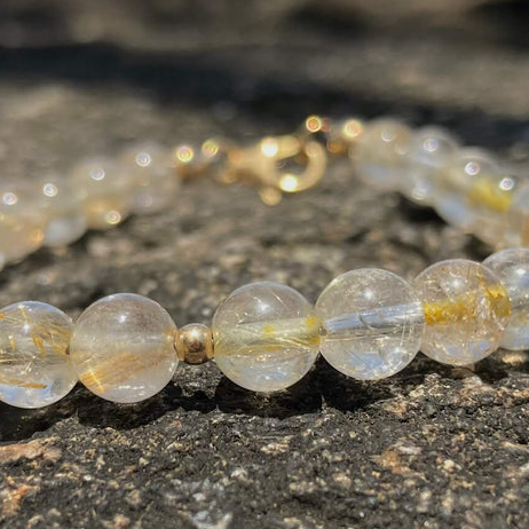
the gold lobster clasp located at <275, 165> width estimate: 0.007 m
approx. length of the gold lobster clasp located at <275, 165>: 0.011 m
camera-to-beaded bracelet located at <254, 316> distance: 0.123 m
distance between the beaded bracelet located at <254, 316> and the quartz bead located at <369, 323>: 0.009 m
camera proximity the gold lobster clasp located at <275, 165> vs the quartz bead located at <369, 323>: the quartz bead
